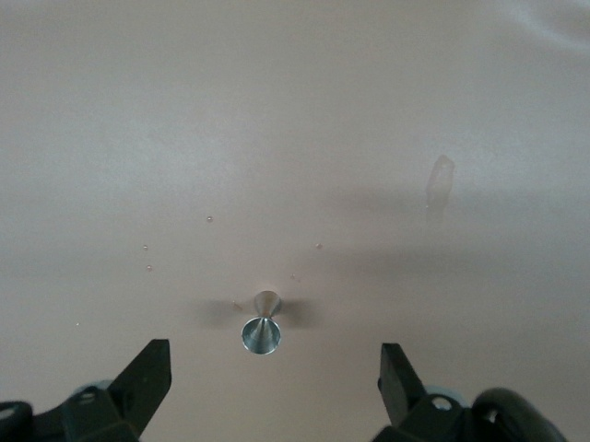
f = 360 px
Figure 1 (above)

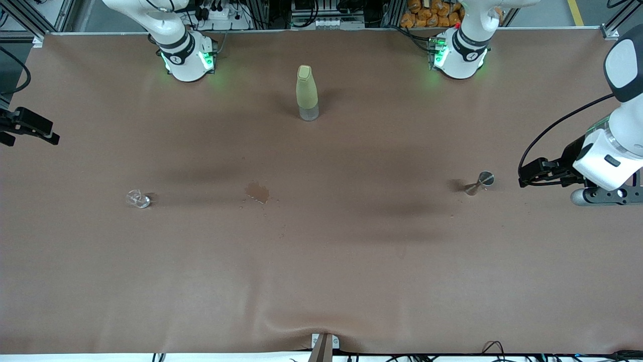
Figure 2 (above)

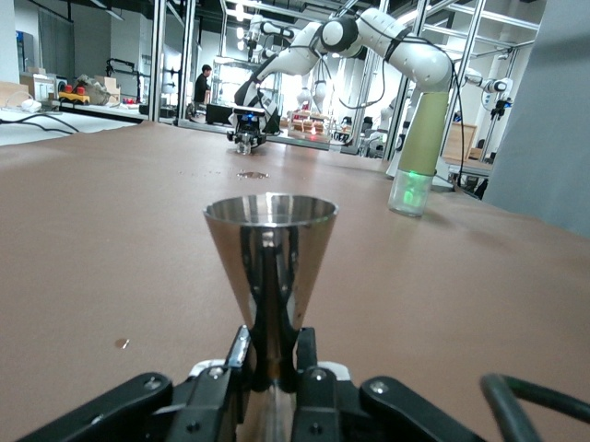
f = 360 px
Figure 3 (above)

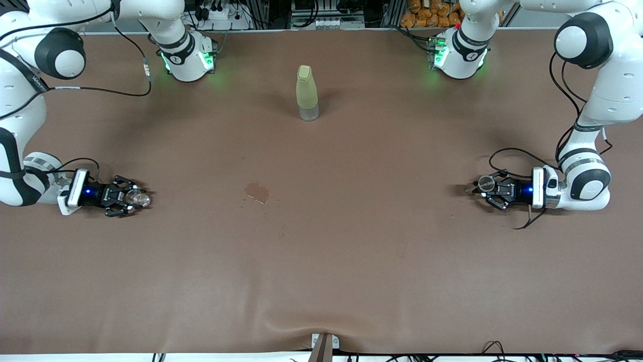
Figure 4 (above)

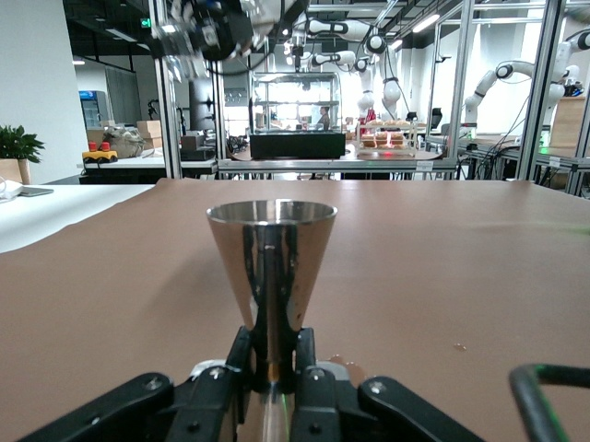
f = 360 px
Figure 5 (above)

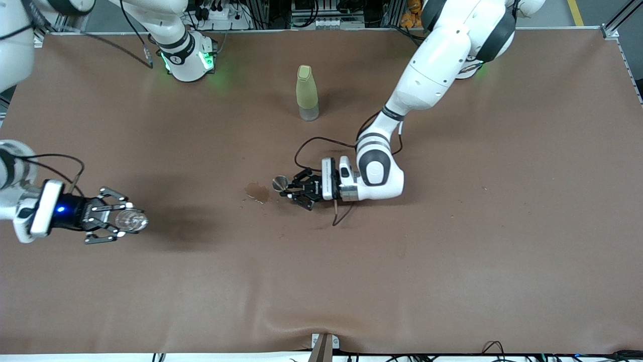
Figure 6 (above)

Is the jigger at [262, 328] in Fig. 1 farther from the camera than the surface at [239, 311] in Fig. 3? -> Yes
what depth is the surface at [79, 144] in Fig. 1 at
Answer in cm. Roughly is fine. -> 51 centimeters
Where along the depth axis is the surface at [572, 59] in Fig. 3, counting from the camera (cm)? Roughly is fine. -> 152 centimeters
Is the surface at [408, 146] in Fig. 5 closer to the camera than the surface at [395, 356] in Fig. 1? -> No
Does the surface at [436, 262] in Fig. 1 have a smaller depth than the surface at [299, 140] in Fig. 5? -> Yes
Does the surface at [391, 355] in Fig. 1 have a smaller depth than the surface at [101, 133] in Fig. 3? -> Yes
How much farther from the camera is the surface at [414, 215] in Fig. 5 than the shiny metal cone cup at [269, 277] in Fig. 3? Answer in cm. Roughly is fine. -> 66 centimeters
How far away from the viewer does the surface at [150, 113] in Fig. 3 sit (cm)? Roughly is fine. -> 165 centimeters
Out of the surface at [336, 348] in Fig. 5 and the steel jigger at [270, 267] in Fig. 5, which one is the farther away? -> The surface at [336, 348] in Fig. 5
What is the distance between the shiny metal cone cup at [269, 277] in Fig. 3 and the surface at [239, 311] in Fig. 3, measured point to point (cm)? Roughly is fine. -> 17 centimeters
